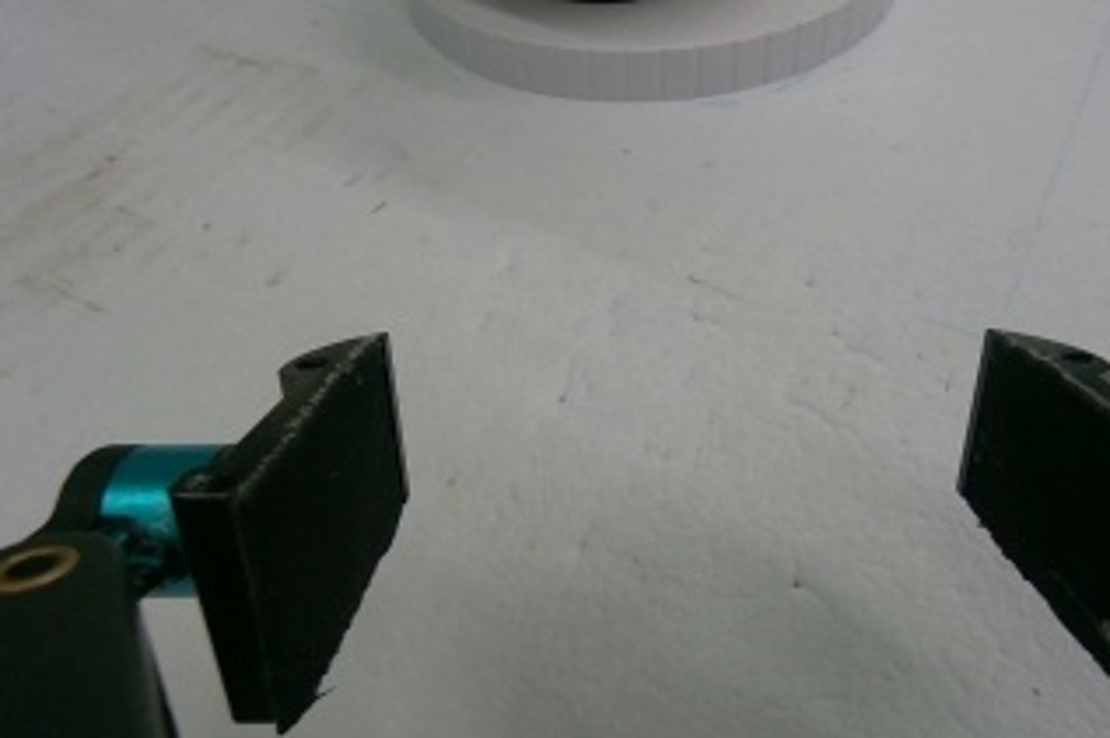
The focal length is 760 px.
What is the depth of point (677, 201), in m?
0.189
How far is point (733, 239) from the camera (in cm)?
18.0
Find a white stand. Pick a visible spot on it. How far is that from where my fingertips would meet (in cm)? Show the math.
Where the fingertips would meet: pixel (682, 463), depth ≈ 11.2 cm
White stand: pixel (653, 47), depth ≈ 20.6 cm
Forward = object depth - fingertip depth = 20.6 - 11.2 = 9.4 cm
Right of the fingertips ≈ 0.0 cm
Down from the fingertips ≈ -10.8 cm
Straight-line distance = sqrt(forward^2 + right^2 + down^2) = sqrt(9.4^2 + 0.0^2 + (-10.8)^2) = 14.3 cm
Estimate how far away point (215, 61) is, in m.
0.240
